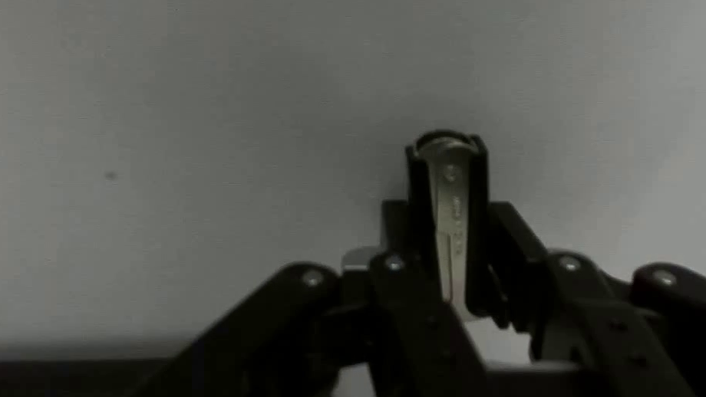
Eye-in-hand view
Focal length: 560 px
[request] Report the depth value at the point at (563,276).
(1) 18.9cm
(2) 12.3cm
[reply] 2
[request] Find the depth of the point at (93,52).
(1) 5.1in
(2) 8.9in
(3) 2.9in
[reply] 1
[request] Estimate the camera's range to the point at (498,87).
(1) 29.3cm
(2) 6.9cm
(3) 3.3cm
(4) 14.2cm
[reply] 4
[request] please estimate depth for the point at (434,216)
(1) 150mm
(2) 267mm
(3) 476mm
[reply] 1
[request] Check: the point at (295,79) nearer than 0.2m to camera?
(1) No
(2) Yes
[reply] 2
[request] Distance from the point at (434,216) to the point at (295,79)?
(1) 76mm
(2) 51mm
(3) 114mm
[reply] 2
